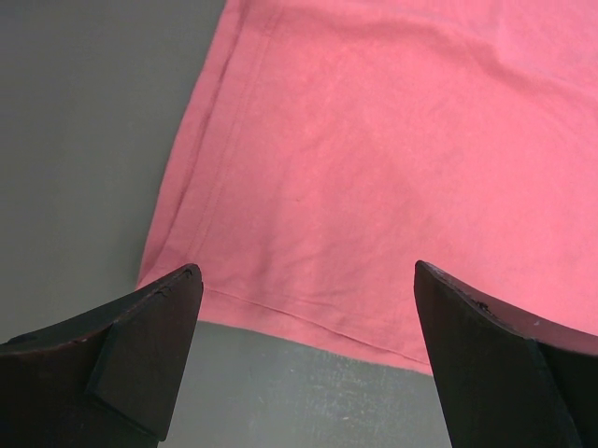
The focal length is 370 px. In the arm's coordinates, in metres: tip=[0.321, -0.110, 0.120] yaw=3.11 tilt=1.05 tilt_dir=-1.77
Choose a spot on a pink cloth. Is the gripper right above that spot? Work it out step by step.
Pink cloth: pixel (362, 139)
Going straight down, the gripper lands at: (268, 275)
Offset right in the picture ≈ 0.067 m
Offset up in the picture ≈ 0.098 m
Picture right, in the arm's axes = (cos(yaw), sin(yaw)) = (cos(3.11), sin(3.11)) = (-1.000, 0.032)
Picture up, in the arm's axes = (-sin(yaw), cos(yaw)) = (-0.032, -1.000)
Move = offset right * picture right + offset up * picture up = 0.067 * (-1.000, 0.032) + 0.098 * (-0.032, -1.000) = (-0.070, -0.096) m
Target = tip + move = (0.321, -0.110) + (-0.070, -0.096) = (0.251, -0.206) m
Length of the move = sqrt((-0.070)^2 + (-0.096)^2) = 0.119 m
Lined up (within 0.02 m)? 0.119 >= 0.02, so no
